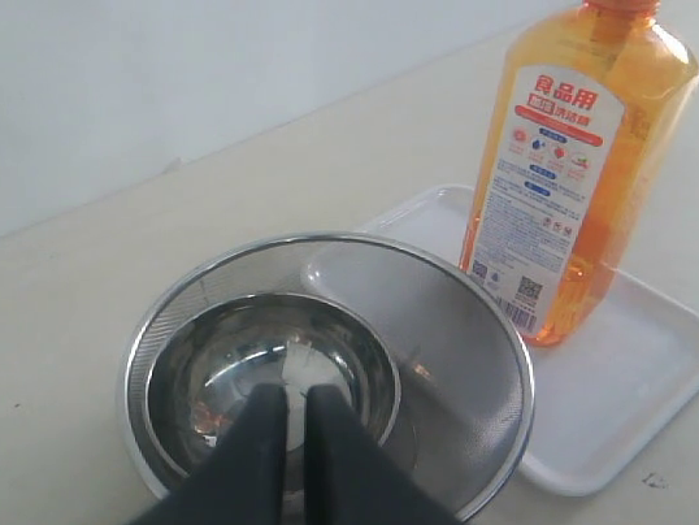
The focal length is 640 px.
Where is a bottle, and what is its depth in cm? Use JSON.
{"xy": [568, 169], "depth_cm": 35.1}
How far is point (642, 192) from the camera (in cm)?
37.2
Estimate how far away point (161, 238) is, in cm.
54.3
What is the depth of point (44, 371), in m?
0.44
